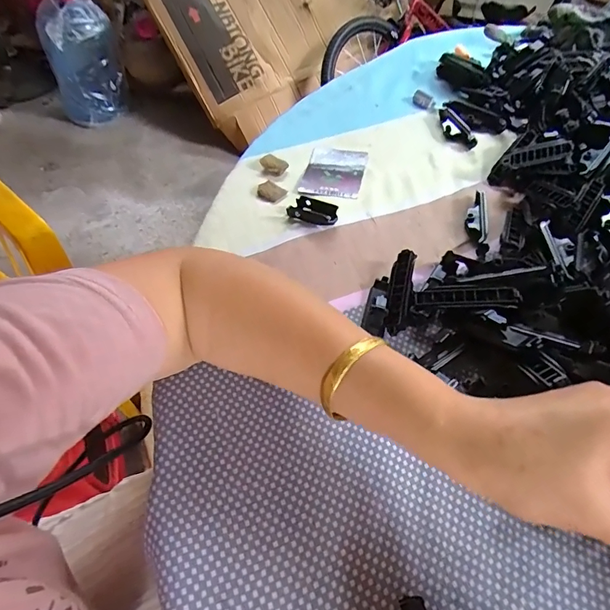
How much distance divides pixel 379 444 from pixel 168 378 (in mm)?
154

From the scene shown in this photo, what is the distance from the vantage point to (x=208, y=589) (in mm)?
238

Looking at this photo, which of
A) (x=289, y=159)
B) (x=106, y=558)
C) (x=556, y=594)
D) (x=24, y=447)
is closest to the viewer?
(x=24, y=447)

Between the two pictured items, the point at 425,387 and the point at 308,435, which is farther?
the point at 308,435

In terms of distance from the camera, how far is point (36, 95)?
7.641 ft

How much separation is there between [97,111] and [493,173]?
7.184 feet

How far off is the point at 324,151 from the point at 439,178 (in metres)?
0.129

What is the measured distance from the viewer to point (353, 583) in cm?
24.2

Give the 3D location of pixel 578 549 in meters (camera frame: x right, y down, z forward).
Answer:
(0.165, 0.148, 0.258)

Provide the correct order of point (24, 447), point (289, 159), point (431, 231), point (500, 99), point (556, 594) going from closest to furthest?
point (24, 447) → point (556, 594) → point (431, 231) → point (289, 159) → point (500, 99)

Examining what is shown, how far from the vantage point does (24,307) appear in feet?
0.690

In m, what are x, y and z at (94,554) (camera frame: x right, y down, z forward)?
(-0.162, 0.193, 0.330)

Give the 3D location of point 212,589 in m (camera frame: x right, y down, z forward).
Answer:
(-0.051, 0.158, 0.238)

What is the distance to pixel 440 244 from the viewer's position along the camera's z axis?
405 millimetres

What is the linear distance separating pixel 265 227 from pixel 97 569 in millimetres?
312

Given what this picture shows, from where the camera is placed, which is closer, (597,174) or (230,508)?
(230,508)

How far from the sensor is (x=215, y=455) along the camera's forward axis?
27.9cm

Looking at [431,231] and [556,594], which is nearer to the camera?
[556,594]

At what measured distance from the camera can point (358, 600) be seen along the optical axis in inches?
9.34

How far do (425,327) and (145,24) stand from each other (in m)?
2.661

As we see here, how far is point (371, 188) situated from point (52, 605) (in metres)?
0.402

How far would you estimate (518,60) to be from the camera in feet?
1.790

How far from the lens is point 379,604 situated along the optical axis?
0.774ft
